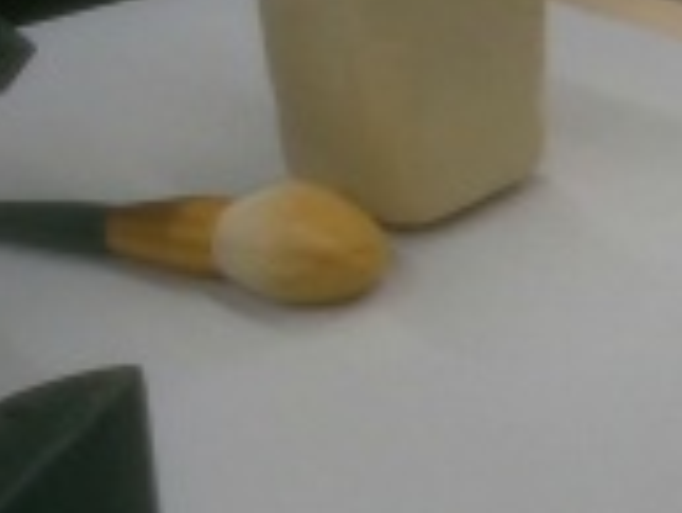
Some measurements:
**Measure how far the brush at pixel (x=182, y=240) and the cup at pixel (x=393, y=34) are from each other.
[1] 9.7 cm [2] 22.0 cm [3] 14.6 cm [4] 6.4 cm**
[1]

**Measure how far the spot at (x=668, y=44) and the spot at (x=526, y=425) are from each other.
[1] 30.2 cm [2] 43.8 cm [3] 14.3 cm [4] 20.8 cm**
[1]

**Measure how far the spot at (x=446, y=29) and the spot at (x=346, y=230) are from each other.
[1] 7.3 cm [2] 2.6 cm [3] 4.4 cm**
[1]

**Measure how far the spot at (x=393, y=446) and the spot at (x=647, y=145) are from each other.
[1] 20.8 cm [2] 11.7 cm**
[1]

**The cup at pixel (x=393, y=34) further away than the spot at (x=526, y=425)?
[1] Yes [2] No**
[1]

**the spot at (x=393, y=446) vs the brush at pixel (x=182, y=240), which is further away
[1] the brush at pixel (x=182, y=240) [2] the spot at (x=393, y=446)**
[1]

